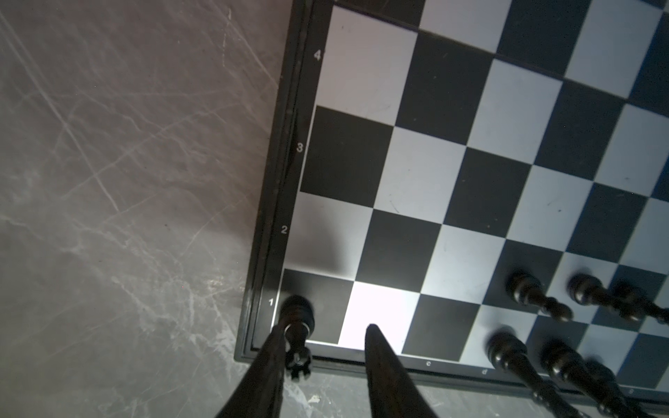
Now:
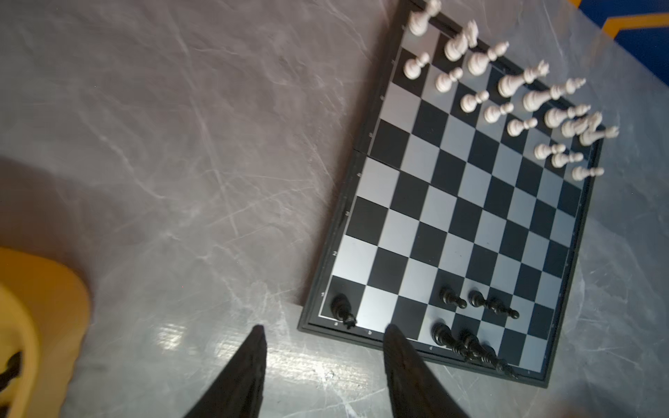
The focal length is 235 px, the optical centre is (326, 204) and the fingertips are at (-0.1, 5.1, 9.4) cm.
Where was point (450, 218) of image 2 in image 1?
[541, 131]
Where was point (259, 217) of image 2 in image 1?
[149, 174]
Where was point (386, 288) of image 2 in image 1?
[394, 284]
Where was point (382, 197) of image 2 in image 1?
[378, 102]
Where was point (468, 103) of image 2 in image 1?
out of view
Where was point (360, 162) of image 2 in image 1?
[317, 22]
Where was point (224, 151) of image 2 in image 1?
[48, 51]
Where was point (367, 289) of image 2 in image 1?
[357, 288]
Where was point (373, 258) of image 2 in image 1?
[364, 231]
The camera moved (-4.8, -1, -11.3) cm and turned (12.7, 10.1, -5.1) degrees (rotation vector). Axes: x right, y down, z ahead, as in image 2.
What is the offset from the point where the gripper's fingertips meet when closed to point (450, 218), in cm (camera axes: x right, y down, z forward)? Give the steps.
Match in image 1: (541, 131)
Lens distortion: small
Corrected for the turn = (541, 131) rotated by (-12.7, -10.1, 5.1) degrees = (472, 205)
Parallax in x = 472 - 450 = 22 px
Pixels from centre = 472 - 326 = 146 px
Depth = (focal length * move right - pixels from centre * move ahead) / parallax = (235 * (-4.8) - 146 * (-11.3)) / 22 = (-1128 - (-1649.8)) / 22 = 521.8 / 22 = 23.7 cm
Right of the camera = (x - centre x) * depth / focal length = (450 - 326) * 23.7 / 235 = 12.5 cm
Down from the camera = (y - centre y) * depth / focal length = (218 - 204) * 23.7 / 235 = 1.4 cm
From the fingertips = (right, down, depth) - fingertips = (12.5, 1.4, 23.7) - (-0.1, 5.1, 9.4) = (12.6, -3.7, 14.3) cm
Between the fingers? no
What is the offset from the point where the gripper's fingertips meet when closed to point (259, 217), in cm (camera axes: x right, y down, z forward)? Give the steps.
Match in image 1: (149, 174)
Lens distortion: small
Corrected for the turn = (149, 174) rotated by (-12.7, -10.1, 5.1) degrees = (78, 206)
Parallax in x = 78 - 259 = -181 px
Pixels from centre = 78 - 326 = -248 px
Depth = (focal length * move right - pixels from centre * move ahead) / parallax = (235 * (-4.8) - (-248) * (-11.3)) / (-181) = (-1128 - 2802.4) / (-181) = -3930.4 / (-181) = 21.7 cm
Right of the camera = (x - centre x) * depth / focal length = (259 - 326) * 21.7 / 235 = -6.2 cm
Down from the camera = (y - centre y) * depth / focal length = (217 - 204) * 21.7 / 235 = 1.2 cm
From the fingertips = (right, down, depth) - fingertips = (-6.2, 1.2, 21.7) - (-0.1, 5.1, 9.4) = (-6.1, -3.9, 12.3) cm
Between the fingers? no
